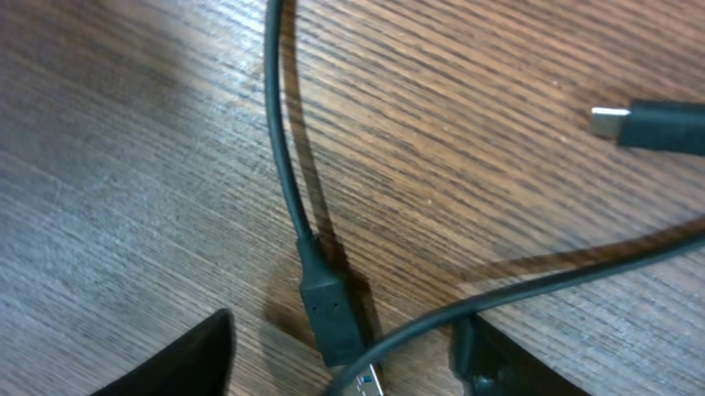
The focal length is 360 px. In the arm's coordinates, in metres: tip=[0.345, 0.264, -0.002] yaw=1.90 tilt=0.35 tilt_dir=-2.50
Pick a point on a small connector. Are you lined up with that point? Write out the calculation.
Small connector: pixel (657, 125)
Spot straight below the gripper: (348, 325)
Offset right in the picture ≈ 0.072 m
Offset up in the picture ≈ 0.053 m
Picture right, in the arm's axes = (cos(yaw), sin(yaw)) = (cos(1.90), sin(1.90)) = (-0.323, 0.946)
Picture up, in the arm's axes = (-sin(yaw), cos(yaw)) = (-0.946, -0.323)
Move = offset right × picture right + offset up × picture up = 0.072 × (-0.323, 0.946) + 0.053 × (-0.946, -0.323) = (-0.073, 0.051) m
Target = tip + move = (0.345, 0.264) + (-0.073, 0.051) = (0.272, 0.315) m
Distance to move = √((-0.073)² + 0.051²) = 0.089 m
Lined up (within 0.02 m)? 0.089 ≥ 0.02, so no
